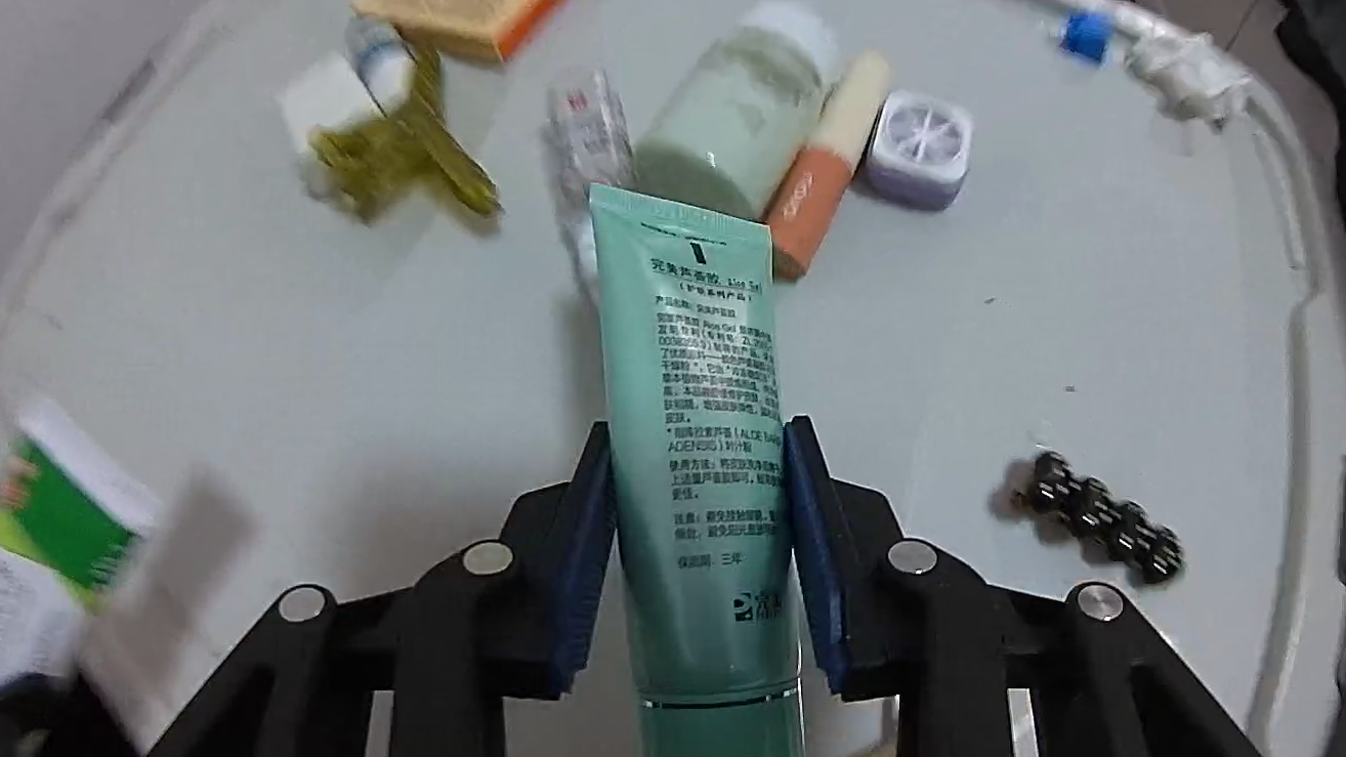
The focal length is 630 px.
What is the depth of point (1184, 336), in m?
0.161
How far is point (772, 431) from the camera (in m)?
0.109
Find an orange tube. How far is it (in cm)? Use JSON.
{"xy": [827, 168], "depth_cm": 18.0}
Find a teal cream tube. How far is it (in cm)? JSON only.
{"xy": [704, 439], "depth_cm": 10.1}
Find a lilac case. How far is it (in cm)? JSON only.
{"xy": [919, 148], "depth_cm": 18.1}
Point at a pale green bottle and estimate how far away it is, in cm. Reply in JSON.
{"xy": [740, 112], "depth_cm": 16.7}
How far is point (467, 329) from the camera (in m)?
0.178
